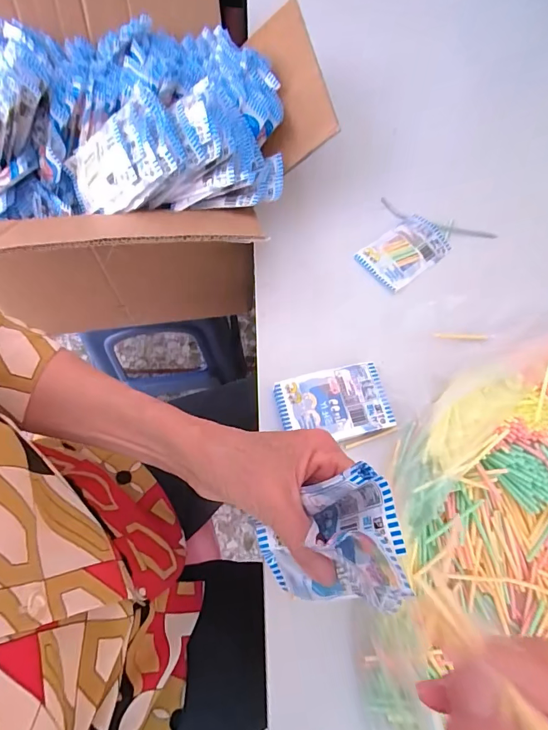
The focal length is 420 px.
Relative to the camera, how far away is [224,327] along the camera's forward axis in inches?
37.80

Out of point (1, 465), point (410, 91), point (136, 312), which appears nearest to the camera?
point (1, 465)

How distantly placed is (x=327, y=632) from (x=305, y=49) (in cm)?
62.4

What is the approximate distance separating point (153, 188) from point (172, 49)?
0.228 m

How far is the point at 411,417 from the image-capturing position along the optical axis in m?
0.415

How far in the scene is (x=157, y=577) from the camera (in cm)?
39.2

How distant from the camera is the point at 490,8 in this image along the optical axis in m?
0.904

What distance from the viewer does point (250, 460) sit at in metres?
0.254

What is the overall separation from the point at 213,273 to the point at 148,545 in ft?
1.138

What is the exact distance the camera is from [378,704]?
1.040 ft

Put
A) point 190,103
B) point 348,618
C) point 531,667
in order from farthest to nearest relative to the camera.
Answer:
point 190,103 → point 348,618 → point 531,667

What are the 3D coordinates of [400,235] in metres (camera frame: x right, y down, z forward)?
(0.152, -0.155, 0.503)

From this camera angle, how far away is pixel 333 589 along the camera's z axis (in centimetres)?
24.2

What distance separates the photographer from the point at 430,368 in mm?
438

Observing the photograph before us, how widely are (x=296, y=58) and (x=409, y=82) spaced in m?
0.796

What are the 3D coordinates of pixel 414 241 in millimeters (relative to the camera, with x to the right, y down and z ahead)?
(167, -148, 500)

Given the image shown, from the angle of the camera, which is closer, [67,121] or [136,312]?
[67,121]

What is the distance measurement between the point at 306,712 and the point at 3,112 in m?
0.646

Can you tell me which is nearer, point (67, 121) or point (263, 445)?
point (263, 445)

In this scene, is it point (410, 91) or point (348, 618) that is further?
point (410, 91)

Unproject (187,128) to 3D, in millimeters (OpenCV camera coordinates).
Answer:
(-88, -244, 432)

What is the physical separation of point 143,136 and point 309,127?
17.7cm

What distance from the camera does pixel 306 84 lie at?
475 millimetres
